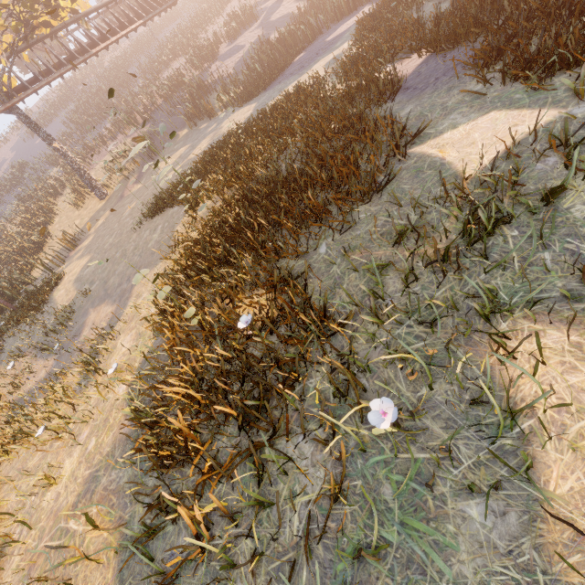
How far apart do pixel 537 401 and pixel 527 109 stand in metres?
3.80

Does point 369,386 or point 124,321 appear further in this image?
point 124,321

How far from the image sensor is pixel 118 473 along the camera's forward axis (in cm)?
355

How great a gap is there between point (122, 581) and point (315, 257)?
392 cm

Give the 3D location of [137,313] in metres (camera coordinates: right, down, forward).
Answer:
(-3.55, 0.47, 6.70)

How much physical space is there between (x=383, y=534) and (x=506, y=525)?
713 millimetres

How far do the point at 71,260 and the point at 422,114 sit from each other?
17.6 meters

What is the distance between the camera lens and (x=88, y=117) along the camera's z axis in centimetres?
3684

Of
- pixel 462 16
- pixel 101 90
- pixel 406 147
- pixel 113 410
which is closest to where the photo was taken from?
pixel 406 147

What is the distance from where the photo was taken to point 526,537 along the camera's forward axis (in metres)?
1.57

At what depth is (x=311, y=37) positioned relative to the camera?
51.3ft

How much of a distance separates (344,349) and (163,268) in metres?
6.06

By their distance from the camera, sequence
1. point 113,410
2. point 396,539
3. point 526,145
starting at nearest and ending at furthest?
1. point 396,539
2. point 526,145
3. point 113,410

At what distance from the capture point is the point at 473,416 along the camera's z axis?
2014 mm

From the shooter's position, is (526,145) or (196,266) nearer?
(526,145)

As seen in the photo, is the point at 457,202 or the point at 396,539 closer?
the point at 396,539

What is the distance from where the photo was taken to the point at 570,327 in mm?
2025

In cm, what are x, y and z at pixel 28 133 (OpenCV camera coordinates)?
(-4373, -2630, 4850)

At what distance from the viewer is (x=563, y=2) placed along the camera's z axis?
4.45 m

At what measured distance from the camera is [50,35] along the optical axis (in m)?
18.0

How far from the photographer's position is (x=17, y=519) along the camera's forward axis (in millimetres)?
3918

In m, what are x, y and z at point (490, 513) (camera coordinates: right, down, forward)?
(1.15, 1.28, 1.69)

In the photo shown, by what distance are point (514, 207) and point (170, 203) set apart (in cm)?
1004
